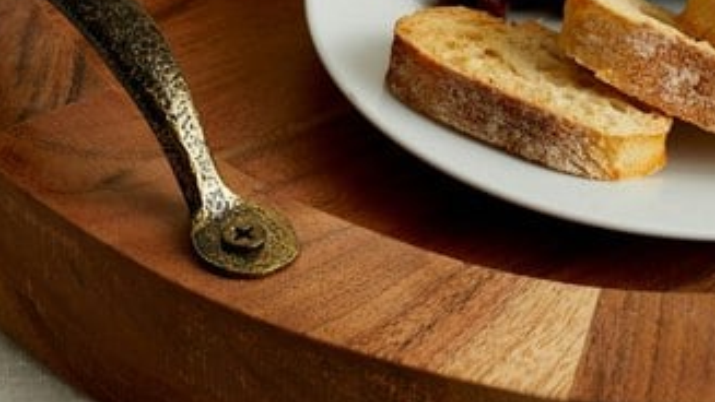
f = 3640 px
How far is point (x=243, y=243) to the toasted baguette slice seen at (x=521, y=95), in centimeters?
8.6
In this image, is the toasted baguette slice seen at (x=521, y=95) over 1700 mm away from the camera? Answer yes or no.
No
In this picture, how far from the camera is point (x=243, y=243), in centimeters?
82.7
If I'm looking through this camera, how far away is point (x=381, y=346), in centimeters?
80.4
